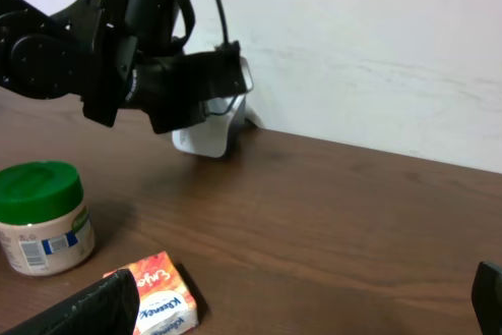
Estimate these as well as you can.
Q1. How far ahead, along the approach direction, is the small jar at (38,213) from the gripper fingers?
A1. 144 mm

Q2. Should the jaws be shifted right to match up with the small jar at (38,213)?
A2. nope

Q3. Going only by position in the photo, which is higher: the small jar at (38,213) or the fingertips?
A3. the small jar at (38,213)

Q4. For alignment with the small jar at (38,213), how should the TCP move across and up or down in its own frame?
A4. left by 204 mm; down by 60 mm

